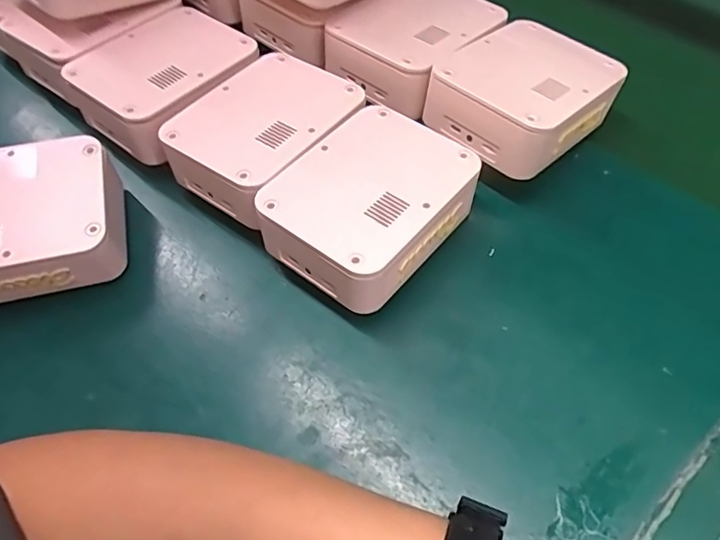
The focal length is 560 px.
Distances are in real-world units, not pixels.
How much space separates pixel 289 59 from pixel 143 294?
210 mm

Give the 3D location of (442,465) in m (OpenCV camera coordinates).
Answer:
(0.047, 0.110, 0.315)

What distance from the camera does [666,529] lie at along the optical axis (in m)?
0.29

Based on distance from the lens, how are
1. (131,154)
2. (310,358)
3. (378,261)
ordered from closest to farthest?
(378,261) → (310,358) → (131,154)

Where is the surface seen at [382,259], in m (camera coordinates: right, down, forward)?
(0.013, -0.006, 0.320)

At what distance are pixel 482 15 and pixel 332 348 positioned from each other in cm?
28.5

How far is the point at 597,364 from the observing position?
1.103 ft

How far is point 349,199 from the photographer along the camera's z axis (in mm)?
342

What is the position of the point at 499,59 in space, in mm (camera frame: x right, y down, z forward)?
(99, -150, 398)

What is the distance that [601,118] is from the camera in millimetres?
415

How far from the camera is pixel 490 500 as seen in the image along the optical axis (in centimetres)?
30.2

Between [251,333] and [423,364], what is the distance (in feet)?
0.37

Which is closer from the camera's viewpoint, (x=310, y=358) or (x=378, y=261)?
(x=378, y=261)

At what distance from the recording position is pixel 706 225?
386mm

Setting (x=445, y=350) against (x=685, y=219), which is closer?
(x=445, y=350)

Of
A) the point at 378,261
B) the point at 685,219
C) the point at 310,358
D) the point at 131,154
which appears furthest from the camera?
the point at 131,154

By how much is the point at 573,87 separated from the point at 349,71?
16.3cm

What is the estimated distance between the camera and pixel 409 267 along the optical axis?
0.34m

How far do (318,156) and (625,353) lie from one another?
22.7 cm

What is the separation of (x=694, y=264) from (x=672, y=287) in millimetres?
25

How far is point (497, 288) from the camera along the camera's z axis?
0.37 meters

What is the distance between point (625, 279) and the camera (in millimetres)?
362

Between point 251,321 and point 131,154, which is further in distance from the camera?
point 131,154
